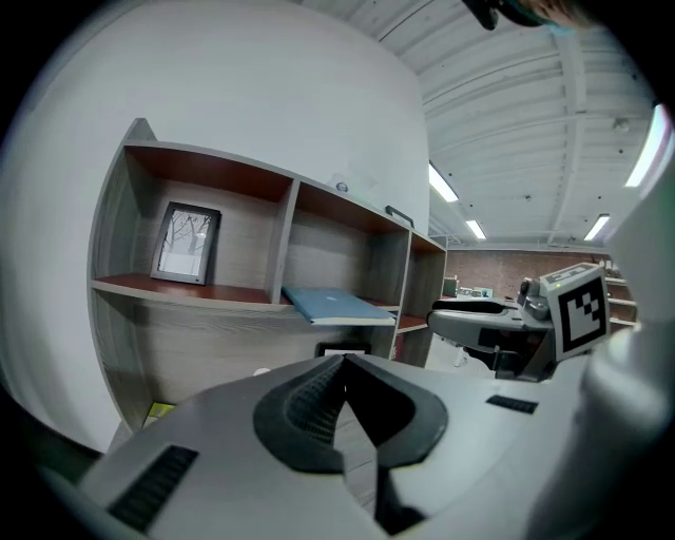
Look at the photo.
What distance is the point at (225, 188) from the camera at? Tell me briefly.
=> Maybe 26.7 cm.
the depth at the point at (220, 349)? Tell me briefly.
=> Looks like 29.3 cm.
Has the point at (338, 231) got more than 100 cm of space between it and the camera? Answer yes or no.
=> no
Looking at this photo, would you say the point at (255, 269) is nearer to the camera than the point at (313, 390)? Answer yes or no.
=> no
